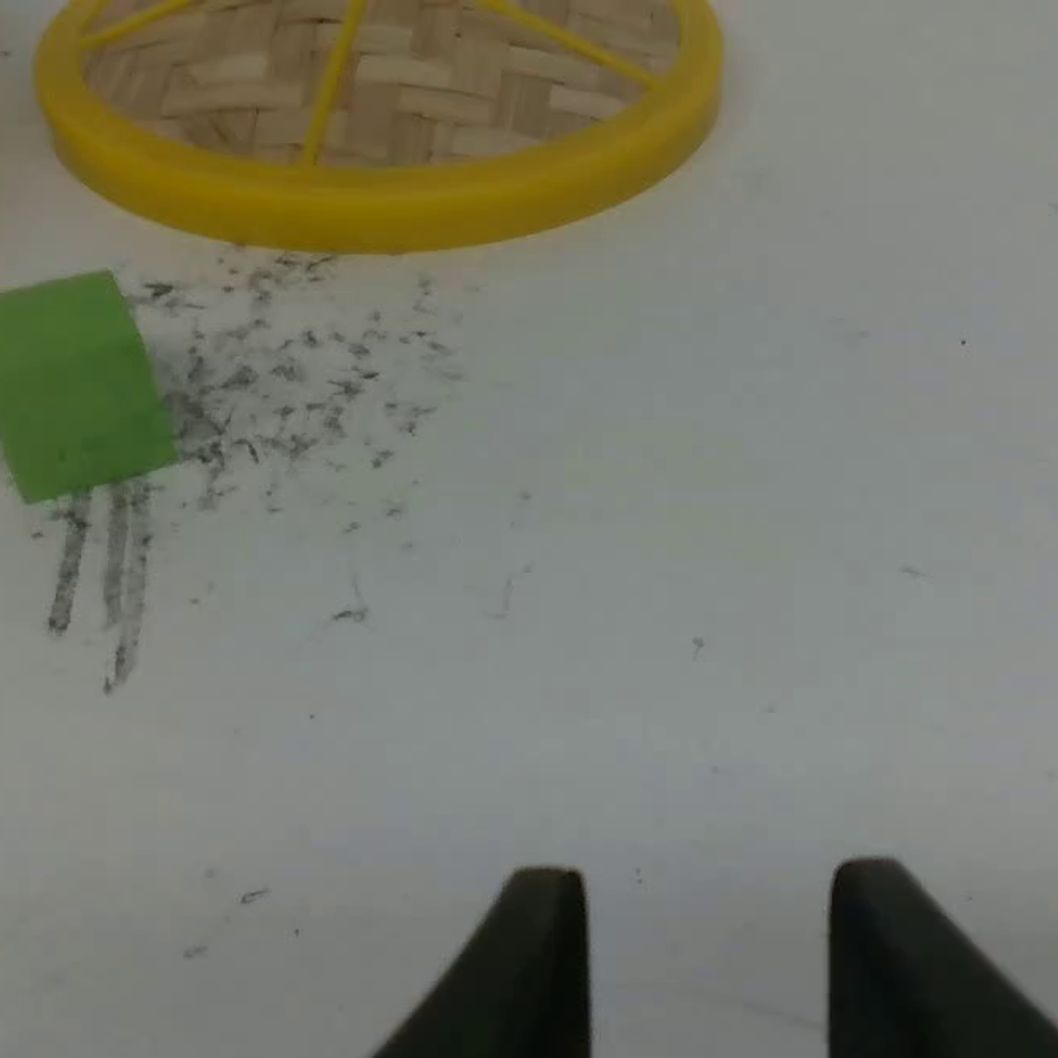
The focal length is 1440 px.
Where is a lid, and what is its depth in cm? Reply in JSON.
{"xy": [377, 96], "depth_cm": 41.8}
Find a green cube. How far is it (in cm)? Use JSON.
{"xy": [62, 384], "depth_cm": 31.1}
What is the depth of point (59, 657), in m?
0.291
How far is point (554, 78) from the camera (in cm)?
43.4
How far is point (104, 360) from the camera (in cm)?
31.2
